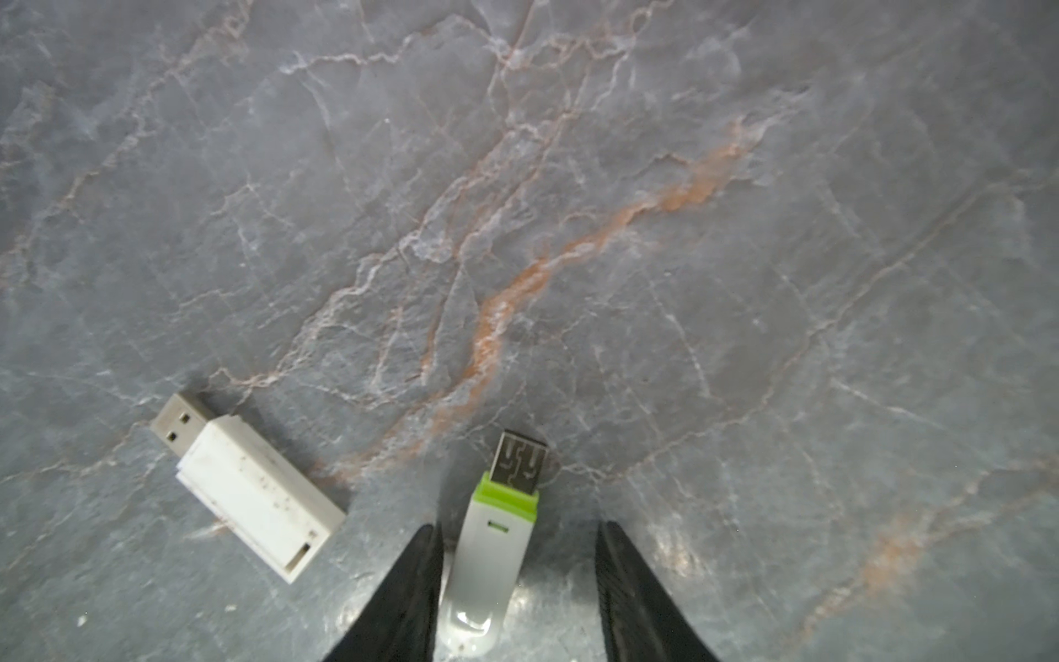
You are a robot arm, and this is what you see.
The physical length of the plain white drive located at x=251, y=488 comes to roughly 5.4 cm.
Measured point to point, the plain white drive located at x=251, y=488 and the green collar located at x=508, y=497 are 6.5 cm apart.
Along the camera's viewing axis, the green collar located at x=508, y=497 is 9.1 cm out.
